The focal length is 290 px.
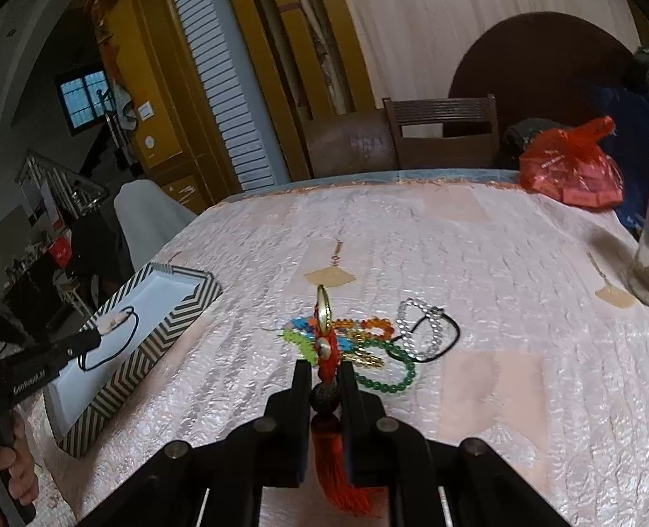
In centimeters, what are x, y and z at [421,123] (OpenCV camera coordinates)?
(32.4, -48.1, 84.8)

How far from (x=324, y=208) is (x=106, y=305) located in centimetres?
46.4

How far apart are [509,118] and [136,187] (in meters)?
1.388

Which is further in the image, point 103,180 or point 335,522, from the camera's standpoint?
point 103,180

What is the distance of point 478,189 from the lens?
48.0cm

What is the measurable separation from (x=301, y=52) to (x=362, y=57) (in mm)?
231

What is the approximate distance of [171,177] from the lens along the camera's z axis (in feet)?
4.133

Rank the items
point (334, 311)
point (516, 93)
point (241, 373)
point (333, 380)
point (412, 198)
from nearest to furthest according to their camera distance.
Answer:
point (333, 380) < point (241, 373) < point (334, 311) < point (412, 198) < point (516, 93)

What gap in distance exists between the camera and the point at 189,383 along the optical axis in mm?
270

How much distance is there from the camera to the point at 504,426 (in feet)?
0.519

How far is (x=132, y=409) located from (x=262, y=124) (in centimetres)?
122.6

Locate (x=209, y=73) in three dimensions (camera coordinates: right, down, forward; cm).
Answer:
(-49.8, -86.6, 99.8)

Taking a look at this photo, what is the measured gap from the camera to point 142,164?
49.43 inches

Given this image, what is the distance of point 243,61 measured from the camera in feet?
3.257

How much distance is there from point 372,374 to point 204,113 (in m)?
1.322

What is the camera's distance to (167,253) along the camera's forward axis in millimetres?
607

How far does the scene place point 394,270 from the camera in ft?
1.146

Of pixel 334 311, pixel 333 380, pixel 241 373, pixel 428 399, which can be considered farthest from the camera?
pixel 334 311

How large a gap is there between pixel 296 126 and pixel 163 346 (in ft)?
3.418

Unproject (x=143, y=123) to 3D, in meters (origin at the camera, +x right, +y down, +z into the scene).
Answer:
(-0.889, -0.732, 1.097)

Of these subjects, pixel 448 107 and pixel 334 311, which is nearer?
pixel 334 311

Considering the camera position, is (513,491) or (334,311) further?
(334,311)

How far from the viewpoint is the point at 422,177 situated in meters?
0.583
